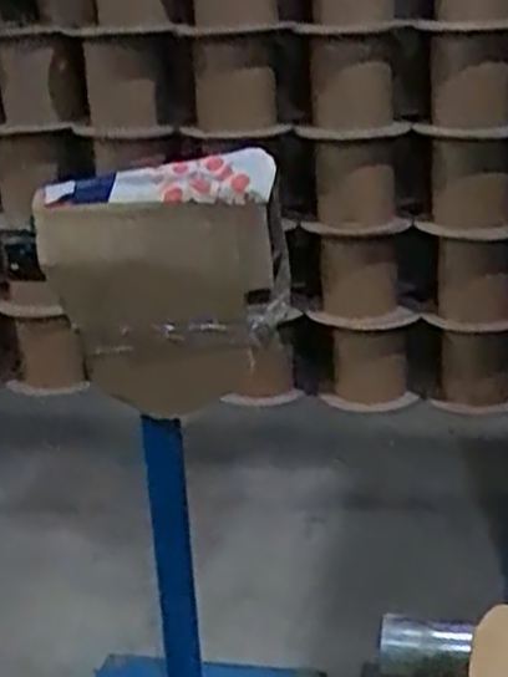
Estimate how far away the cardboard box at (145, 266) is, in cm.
150.6
